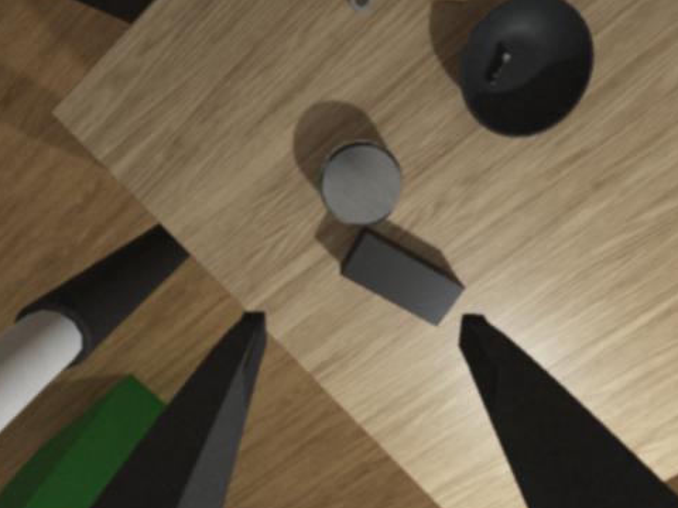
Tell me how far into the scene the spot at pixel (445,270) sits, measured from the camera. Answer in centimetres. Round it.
roughly 49 centimetres
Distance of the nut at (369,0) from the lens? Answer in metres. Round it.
roughly 0.40 metres
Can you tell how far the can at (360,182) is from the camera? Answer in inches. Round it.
roughly 17 inches
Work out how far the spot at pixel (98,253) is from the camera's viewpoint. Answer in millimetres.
roughly 1296 millimetres
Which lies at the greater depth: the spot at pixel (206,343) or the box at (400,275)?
the spot at pixel (206,343)
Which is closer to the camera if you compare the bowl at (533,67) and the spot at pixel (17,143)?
the bowl at (533,67)
